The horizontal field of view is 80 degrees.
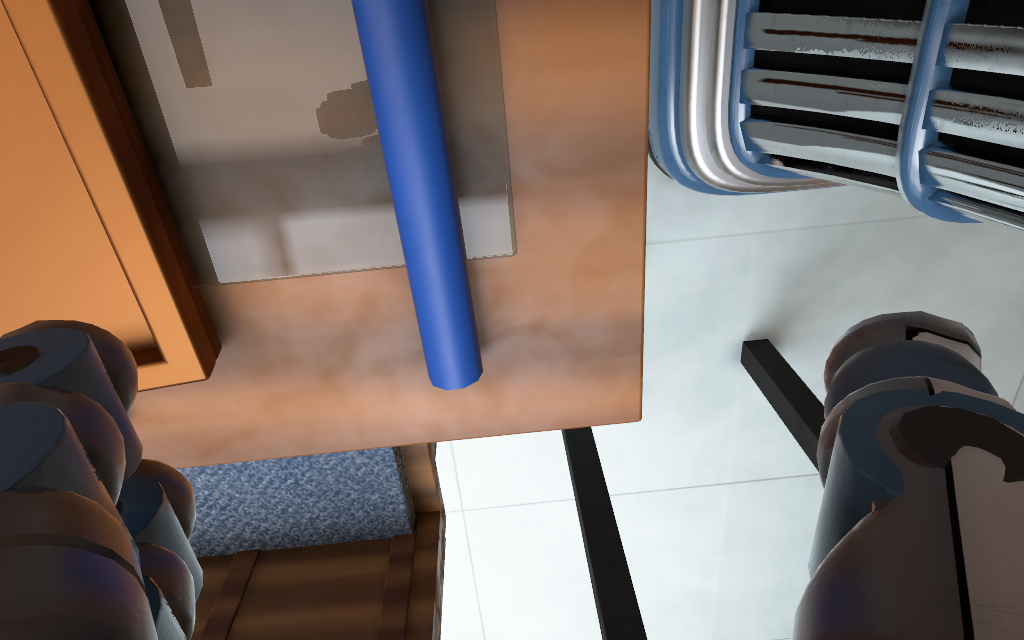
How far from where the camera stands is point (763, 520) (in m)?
1.427

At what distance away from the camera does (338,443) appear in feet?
0.887

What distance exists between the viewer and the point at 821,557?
0.274 ft

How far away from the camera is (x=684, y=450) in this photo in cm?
131.1

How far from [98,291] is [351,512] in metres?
0.516

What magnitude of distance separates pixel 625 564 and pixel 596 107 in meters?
0.765

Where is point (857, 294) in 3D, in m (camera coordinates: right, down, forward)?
(0.655, -0.048, 1.148)

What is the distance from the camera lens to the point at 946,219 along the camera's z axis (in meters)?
0.540

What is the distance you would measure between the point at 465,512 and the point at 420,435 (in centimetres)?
116.0

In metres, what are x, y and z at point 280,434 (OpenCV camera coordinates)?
(-0.102, 0.050, 0.266)

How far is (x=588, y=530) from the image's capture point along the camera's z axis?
2.942 feet

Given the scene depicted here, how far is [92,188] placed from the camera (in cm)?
18.4

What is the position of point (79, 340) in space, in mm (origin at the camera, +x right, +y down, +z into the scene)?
(-64, 3, 90)

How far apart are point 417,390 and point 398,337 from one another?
27 millimetres

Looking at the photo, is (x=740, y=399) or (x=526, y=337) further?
(x=740, y=399)

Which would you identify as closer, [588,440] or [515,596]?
[588,440]

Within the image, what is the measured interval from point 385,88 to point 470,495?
4.090 feet

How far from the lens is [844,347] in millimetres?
107

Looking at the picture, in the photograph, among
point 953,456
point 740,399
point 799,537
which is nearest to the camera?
point 953,456

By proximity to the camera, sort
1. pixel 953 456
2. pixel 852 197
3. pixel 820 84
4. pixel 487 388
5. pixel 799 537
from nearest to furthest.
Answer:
pixel 953 456 < pixel 487 388 < pixel 820 84 < pixel 852 197 < pixel 799 537

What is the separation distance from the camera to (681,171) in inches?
34.58

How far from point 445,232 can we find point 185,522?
12.1 cm

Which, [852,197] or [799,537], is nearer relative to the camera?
[852,197]
